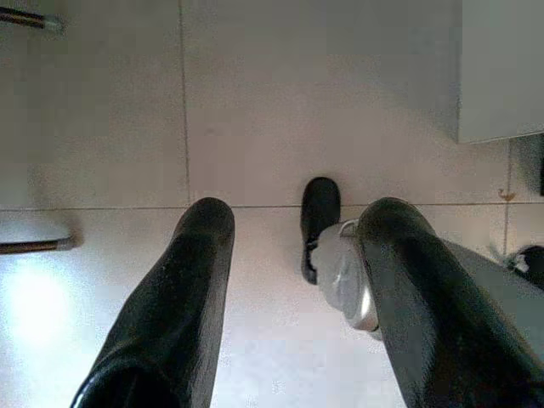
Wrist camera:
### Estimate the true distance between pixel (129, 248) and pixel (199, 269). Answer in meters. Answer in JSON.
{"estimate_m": 0.624}

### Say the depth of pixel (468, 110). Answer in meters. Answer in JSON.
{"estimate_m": 0.555}

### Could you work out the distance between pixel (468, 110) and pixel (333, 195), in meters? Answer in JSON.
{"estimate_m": 0.256}

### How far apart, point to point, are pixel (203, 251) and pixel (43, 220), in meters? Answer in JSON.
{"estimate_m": 0.697}

